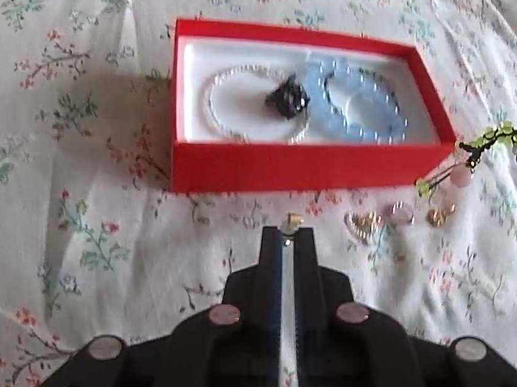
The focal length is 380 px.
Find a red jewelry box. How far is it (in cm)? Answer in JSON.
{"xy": [220, 166], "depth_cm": 20.2}
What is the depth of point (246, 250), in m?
0.209
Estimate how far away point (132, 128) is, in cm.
23.2
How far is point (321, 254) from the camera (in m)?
0.219
